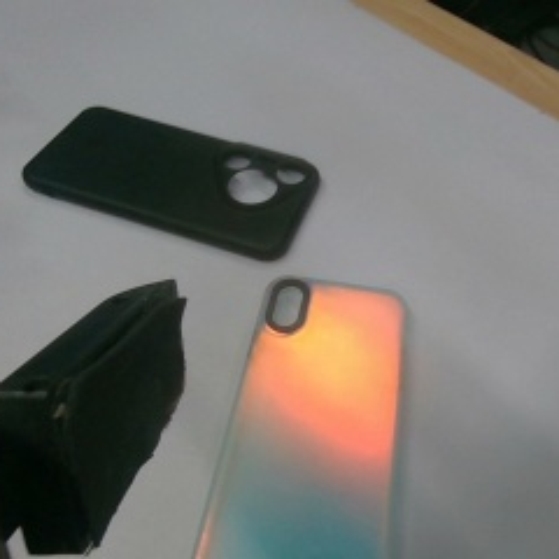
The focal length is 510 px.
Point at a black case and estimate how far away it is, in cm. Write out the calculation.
Position in the image: (171, 173)
Endpoints: (52, 141), (302, 216)
Span in the image = sqrt((302 - 52)^2 + (216 - 141)^2) = 261 px
True span ≈ 16.2 cm
Distance = focal length * true span / span in the image = 510 * 16.2 / 261 = 31.7 cm
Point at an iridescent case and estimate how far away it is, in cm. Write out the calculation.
Position in the image: (320, 432)
Endpoints: (233, 418), (398, 431)
Span in the image = sqrt((398 - 233)^2 + (431 - 418)^2) = 166 px
True span ≈ 7.4 cm
Distance = focal length * true span / span in the image = 510 * 7.4 / 166 = 22.7 cm
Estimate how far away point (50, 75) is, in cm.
35.8
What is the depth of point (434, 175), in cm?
33.1
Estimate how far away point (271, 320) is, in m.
0.252
